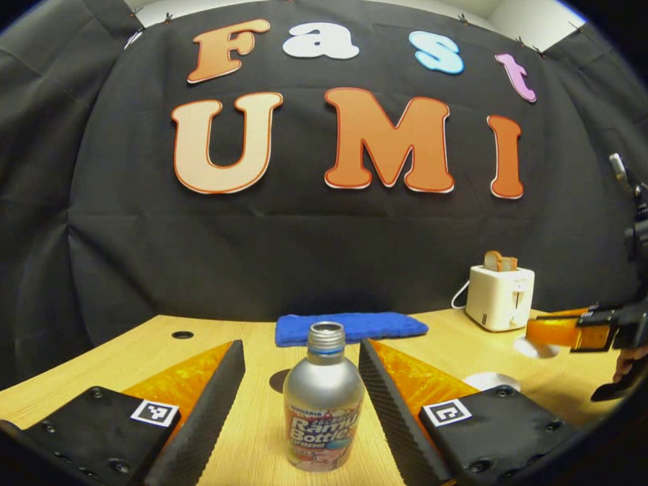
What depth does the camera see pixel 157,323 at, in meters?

0.53 m

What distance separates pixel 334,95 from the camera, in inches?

21 in

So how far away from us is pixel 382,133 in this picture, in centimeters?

56 cm

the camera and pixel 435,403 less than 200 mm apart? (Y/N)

Y

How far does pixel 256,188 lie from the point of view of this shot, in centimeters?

55 cm

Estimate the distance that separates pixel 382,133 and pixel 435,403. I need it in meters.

0.61 m

